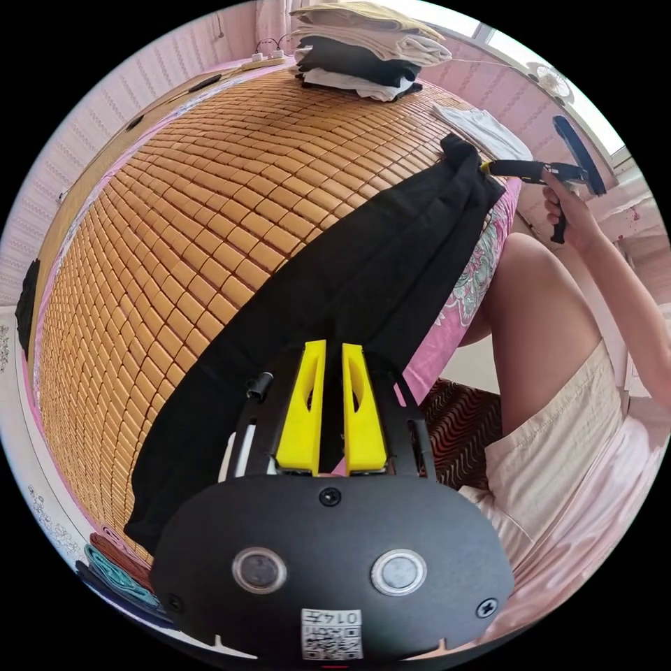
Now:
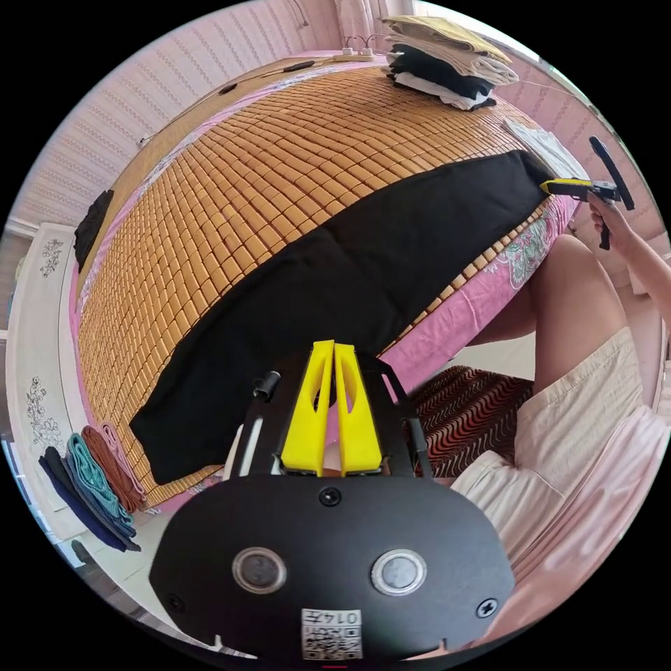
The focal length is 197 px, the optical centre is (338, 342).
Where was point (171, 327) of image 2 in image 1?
[120, 449]
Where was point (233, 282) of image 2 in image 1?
[154, 405]
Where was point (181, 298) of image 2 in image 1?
[116, 420]
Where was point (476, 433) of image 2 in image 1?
[447, 458]
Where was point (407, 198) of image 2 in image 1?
[319, 255]
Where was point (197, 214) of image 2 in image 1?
[100, 311]
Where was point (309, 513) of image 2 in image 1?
on the gripper
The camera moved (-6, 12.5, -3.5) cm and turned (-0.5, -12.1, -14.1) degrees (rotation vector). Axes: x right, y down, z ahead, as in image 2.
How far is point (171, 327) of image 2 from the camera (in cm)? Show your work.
In image 1: (120, 449)
Lens distortion: too large to triangulate
Depth ≈ 30.4 cm
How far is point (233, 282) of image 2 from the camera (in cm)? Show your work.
In image 1: (154, 405)
Lens distortion: too large to triangulate
Depth ≈ 28.9 cm
